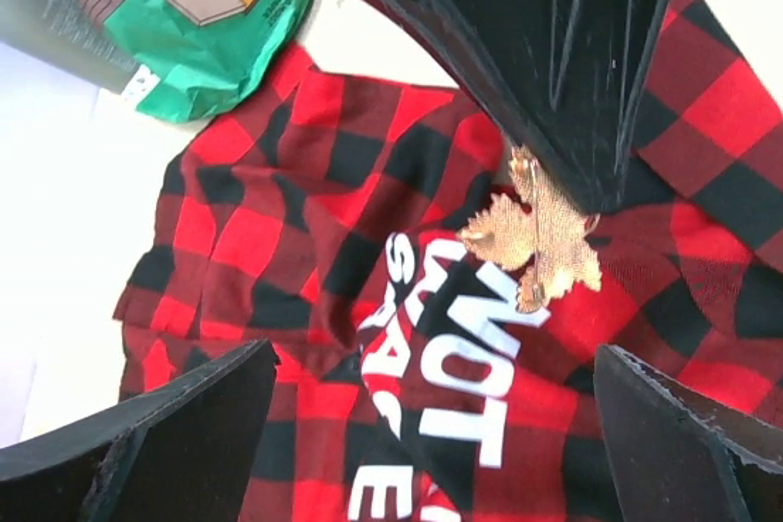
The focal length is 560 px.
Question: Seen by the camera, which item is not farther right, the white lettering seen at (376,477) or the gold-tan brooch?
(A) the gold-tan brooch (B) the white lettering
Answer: (B)

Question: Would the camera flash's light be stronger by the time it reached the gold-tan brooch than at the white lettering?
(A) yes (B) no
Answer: (A)

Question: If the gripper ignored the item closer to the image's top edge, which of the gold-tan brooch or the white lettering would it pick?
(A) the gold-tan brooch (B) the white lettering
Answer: (B)

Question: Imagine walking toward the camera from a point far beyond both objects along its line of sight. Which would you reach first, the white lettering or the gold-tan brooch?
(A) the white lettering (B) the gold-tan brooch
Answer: (A)

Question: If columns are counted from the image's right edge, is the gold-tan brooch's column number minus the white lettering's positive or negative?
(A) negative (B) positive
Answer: (A)

